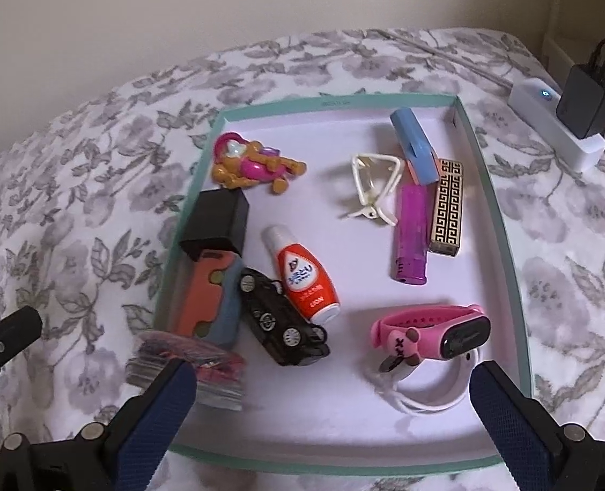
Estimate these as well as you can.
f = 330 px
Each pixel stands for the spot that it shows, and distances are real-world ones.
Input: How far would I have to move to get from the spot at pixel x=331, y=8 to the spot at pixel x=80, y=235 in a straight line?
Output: approx. 45 cm
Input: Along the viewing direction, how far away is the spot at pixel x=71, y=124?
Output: approx. 48 cm
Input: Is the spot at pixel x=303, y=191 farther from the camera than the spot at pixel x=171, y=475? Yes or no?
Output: yes
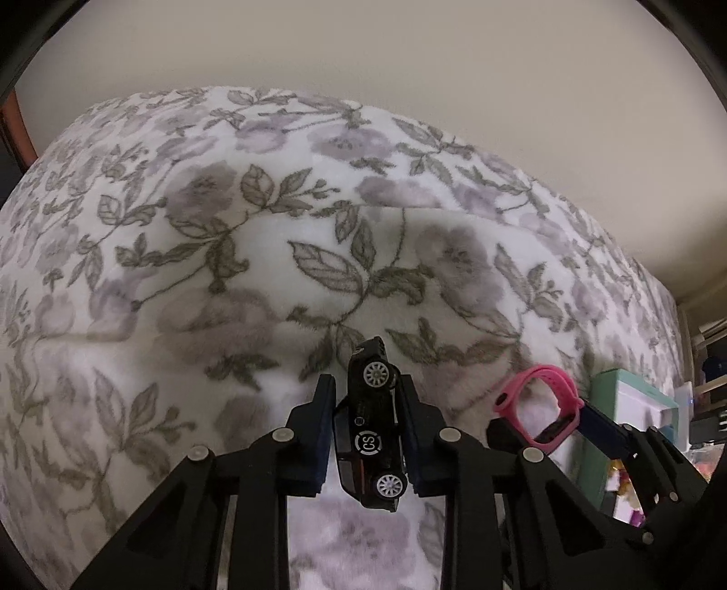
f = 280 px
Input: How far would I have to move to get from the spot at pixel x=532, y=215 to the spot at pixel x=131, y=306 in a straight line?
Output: approx. 35 cm
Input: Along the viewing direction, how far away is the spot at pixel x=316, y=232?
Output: approx. 18 cm
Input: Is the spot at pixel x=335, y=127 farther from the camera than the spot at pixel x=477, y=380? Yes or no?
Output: yes
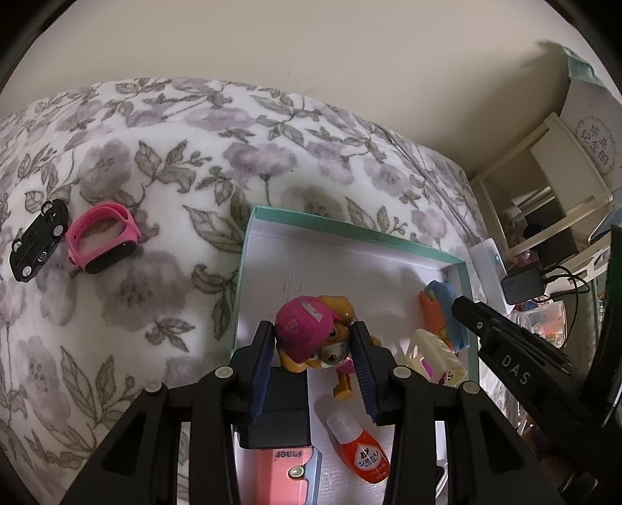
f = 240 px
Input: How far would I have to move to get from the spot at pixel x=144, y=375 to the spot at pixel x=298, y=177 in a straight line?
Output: approx. 21 cm
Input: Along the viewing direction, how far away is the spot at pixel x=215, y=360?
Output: approx. 14 cm
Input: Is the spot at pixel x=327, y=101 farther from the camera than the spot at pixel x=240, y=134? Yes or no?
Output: yes
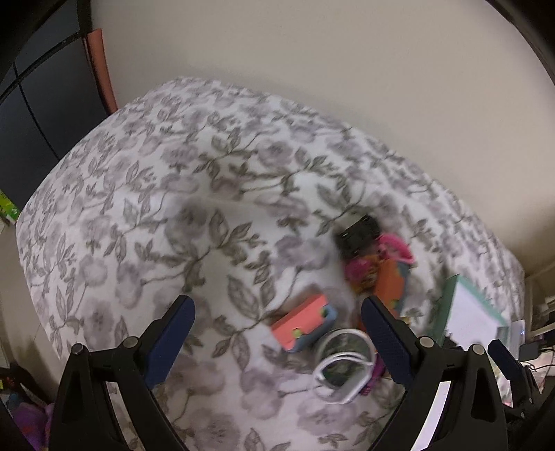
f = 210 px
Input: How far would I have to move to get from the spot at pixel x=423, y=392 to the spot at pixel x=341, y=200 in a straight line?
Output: approx. 29 cm
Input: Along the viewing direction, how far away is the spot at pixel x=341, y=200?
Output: approx. 31 cm
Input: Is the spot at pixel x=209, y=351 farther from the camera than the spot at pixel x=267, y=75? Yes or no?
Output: no
